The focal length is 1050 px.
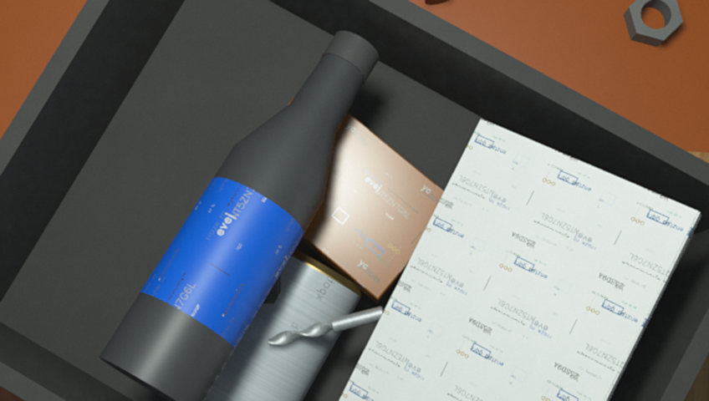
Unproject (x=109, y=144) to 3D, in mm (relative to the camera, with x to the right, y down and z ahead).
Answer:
(-166, -38, 711)

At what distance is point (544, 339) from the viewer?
57.3 centimetres

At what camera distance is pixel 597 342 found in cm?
56.2

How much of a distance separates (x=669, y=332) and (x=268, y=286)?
9.52 inches

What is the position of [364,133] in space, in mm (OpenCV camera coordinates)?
(6, -41, 643)

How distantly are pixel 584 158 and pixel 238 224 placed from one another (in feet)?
0.779

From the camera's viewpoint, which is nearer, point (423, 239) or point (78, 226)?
point (423, 239)

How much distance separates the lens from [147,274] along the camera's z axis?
0.699 m

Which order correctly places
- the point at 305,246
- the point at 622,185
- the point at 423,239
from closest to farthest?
the point at 622,185 < the point at 423,239 < the point at 305,246

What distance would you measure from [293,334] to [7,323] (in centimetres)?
20.9

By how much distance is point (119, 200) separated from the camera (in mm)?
706

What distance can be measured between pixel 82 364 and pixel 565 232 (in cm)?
32.8

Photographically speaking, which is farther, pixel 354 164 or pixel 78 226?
pixel 78 226

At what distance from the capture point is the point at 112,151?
0.711 m

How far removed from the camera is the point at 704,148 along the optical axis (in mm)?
708

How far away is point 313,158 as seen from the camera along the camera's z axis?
58.3 centimetres

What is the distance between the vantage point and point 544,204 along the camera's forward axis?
0.589 m

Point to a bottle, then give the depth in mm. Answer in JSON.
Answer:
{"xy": [239, 236], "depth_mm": 558}

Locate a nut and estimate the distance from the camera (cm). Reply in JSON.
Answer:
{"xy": [647, 32], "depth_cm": 70.2}
